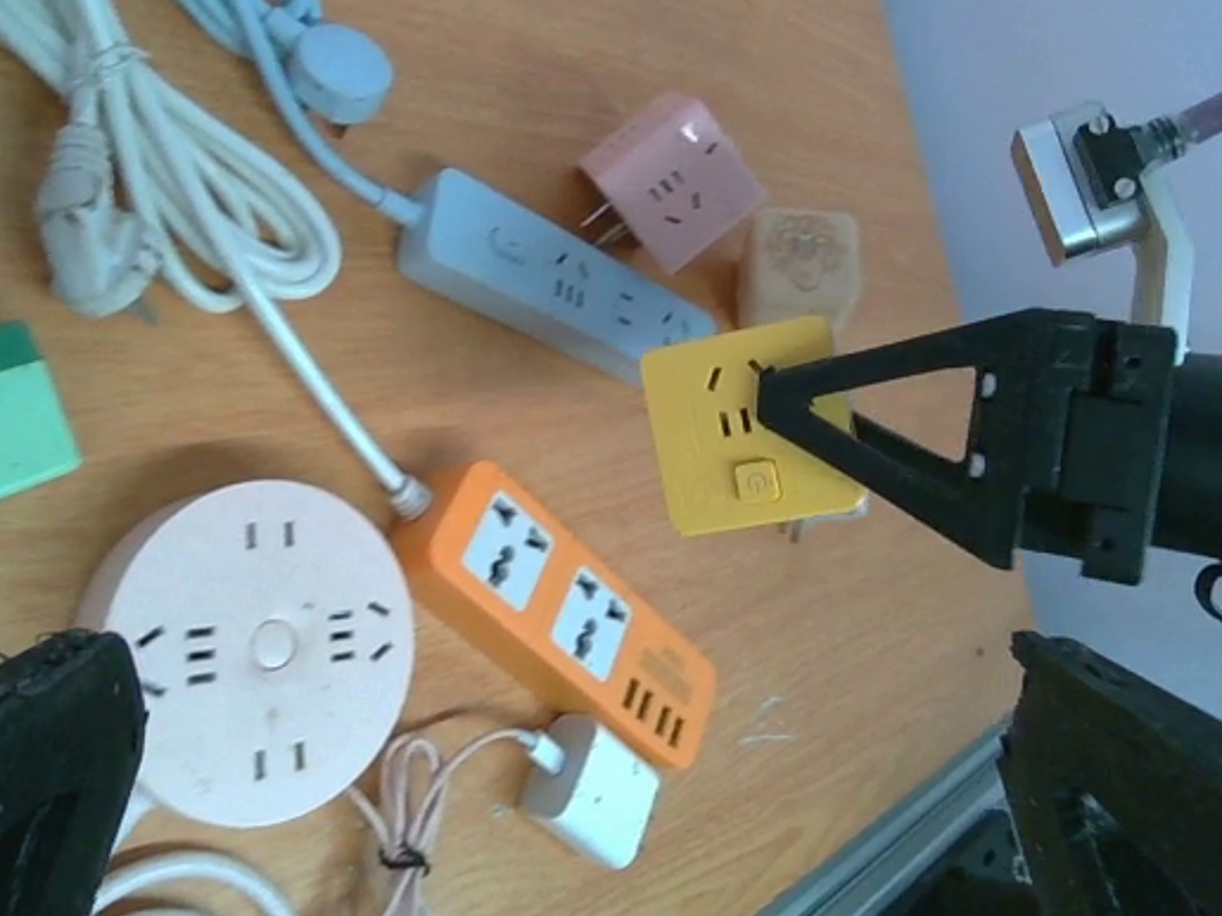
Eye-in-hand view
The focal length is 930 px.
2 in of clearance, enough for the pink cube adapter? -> No.
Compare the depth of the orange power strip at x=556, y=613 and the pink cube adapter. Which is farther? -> pink cube adapter
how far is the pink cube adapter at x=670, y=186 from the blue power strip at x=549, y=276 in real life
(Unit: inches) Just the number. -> 2.9
